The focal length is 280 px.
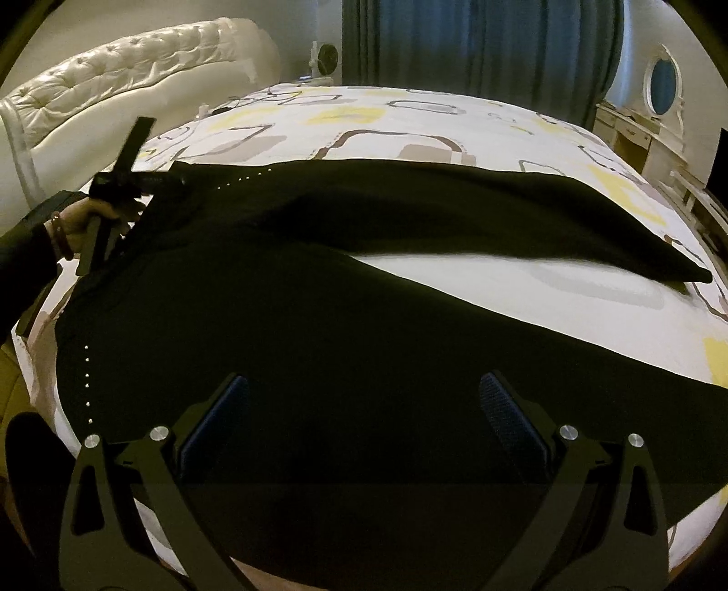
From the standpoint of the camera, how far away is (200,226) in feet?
0.854

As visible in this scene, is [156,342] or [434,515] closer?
[434,515]

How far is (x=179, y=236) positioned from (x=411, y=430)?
0.296m

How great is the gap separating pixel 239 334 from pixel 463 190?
278 mm

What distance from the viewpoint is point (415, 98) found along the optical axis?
89.4 centimetres

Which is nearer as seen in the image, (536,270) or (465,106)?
(536,270)

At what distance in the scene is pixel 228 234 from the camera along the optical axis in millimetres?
235

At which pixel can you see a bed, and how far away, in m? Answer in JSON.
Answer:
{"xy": [569, 296], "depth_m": 0.204}

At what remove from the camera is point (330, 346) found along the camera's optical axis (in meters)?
0.168

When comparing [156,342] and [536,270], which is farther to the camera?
[536,270]

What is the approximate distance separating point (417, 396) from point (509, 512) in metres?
0.087

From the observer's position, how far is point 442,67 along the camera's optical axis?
6.678 feet

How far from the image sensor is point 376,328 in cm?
17.7

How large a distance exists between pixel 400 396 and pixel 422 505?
6.3 cm

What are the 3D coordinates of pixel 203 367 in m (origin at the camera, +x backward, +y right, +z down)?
(-0.154, -0.104, 0.048)

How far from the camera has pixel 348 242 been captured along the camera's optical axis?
9.33 inches

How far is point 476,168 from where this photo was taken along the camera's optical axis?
0.326 m

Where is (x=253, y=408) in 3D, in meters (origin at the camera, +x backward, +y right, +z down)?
(-0.140, -0.064, 0.066)
